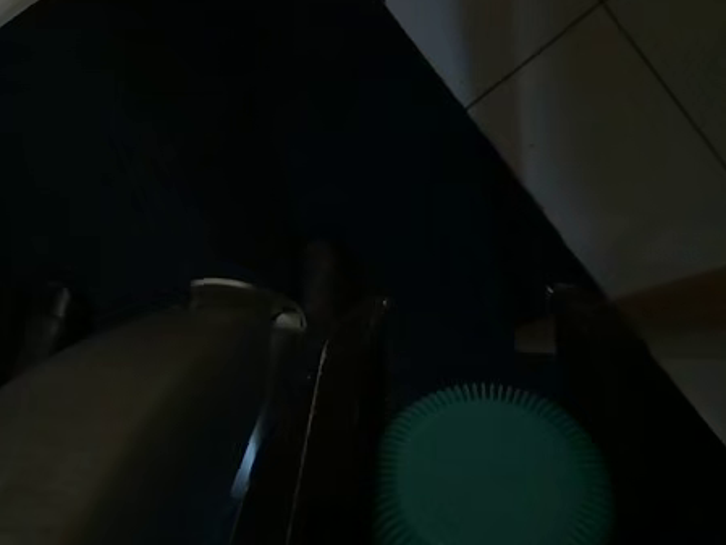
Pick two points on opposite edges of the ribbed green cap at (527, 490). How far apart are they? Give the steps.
Real span ≈ 2.6 cm
Endpoints: (377, 490), (612, 490)
Apparent span = 612 - 377 = 235 px
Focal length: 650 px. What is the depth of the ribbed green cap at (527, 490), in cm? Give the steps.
Depth = focal length * real span / apparent span = 650 * 2.6 / 235 = 7.2 cm
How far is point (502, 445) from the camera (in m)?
0.075
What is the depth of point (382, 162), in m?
0.641
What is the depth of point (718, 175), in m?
0.667
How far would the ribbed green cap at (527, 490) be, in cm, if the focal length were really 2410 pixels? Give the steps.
Depth = focal length * real span / apparent span = 2410 * 2.6 / 235 = 26.7 cm
